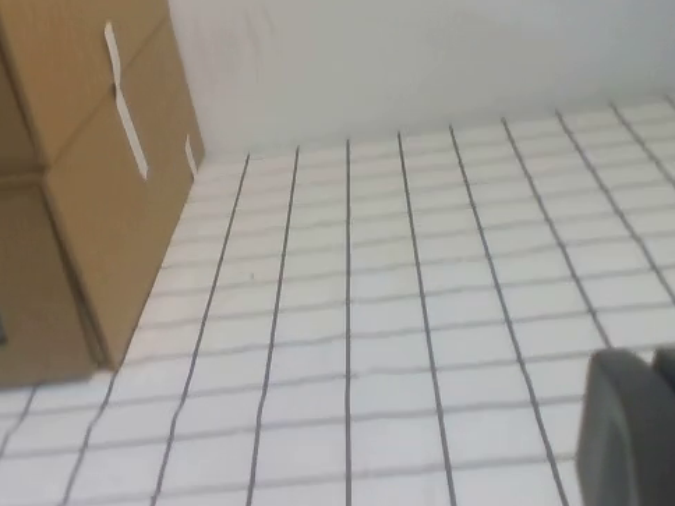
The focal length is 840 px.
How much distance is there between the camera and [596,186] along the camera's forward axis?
25.60 inches

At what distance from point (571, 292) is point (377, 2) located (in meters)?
0.345

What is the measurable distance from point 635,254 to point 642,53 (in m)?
0.289

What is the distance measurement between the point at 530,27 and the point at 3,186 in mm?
491

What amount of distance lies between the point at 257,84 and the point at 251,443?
0.428 m

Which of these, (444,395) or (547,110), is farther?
(547,110)

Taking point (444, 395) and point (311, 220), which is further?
point (311, 220)

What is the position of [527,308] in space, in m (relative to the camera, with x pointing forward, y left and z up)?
(0.520, -0.117, -0.034)

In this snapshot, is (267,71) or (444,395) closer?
(444,395)

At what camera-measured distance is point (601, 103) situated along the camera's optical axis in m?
0.792

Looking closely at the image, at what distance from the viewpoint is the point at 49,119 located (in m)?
0.461

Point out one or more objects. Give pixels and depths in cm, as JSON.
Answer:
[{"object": "white wall", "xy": [444, 3], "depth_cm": 74.4}]

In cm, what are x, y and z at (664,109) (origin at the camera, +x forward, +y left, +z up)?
(76.4, -29.2, 12.9)

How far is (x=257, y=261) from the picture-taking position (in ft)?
2.050

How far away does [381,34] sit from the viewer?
75.9cm

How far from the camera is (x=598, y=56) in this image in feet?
2.526

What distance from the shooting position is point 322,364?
49.9 centimetres

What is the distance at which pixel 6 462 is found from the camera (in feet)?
1.520
